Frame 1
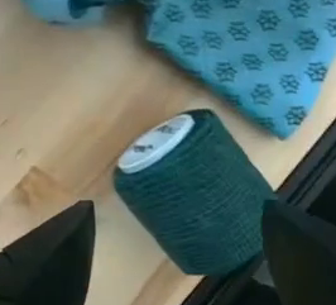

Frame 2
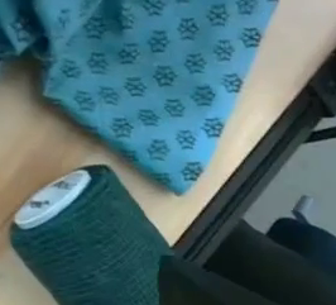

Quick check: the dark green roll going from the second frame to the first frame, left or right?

right

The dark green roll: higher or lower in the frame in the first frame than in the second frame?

higher

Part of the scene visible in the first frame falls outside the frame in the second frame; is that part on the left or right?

left

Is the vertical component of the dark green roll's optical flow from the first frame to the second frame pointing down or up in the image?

down

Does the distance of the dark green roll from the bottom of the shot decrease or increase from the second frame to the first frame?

increase

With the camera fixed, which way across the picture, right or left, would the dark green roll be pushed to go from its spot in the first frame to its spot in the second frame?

left

